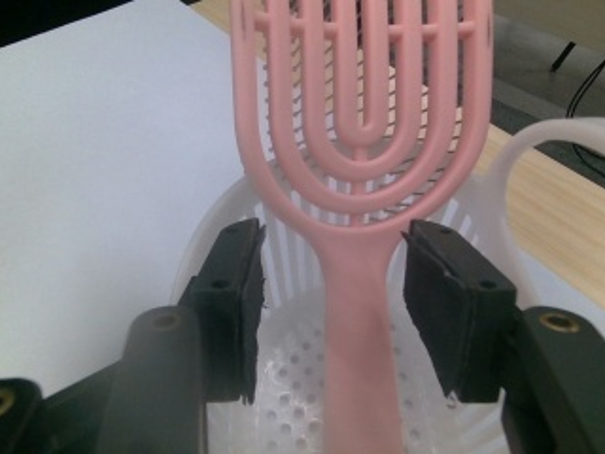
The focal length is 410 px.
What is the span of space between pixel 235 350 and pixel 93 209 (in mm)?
210

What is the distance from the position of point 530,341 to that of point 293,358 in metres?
0.13

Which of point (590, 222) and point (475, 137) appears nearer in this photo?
point (475, 137)

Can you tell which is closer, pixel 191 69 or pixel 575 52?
pixel 191 69

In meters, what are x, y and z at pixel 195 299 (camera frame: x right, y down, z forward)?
(-0.019, 0.013, 0.071)

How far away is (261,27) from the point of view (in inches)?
3.31

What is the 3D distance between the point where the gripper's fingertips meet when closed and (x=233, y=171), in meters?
0.16

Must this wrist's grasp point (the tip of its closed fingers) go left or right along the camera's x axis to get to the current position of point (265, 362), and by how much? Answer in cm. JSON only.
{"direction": "left", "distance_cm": 2.4}

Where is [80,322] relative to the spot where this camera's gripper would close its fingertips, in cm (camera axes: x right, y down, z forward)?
(-11.7, 4.1, 8.8)

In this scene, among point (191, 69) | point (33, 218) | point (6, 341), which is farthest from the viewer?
point (191, 69)

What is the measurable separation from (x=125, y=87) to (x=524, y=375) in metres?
0.34

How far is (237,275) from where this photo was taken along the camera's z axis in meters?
0.07

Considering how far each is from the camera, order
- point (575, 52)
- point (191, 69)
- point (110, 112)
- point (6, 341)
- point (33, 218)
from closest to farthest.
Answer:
point (6, 341) < point (33, 218) < point (110, 112) < point (191, 69) < point (575, 52)

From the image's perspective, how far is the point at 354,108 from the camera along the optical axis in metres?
0.09

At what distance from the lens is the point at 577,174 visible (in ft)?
0.91

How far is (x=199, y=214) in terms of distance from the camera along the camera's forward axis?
23.9 cm

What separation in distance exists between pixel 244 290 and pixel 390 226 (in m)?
0.04

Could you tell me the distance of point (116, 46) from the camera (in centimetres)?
35.9

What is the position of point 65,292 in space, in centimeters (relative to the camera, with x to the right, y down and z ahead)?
(-12.3, 3.4, 21.1)

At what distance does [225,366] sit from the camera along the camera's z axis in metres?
0.07

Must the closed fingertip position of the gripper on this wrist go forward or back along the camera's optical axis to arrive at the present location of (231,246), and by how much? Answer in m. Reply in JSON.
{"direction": "back", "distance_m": 0.025}

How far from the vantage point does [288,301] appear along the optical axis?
0.19m

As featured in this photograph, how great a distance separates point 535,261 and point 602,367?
180mm

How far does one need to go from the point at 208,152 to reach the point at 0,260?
0.438ft

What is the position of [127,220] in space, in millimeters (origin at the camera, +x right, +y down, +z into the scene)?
(-102, -4, 239)

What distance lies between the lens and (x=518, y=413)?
66mm

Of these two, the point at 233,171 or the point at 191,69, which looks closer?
the point at 233,171
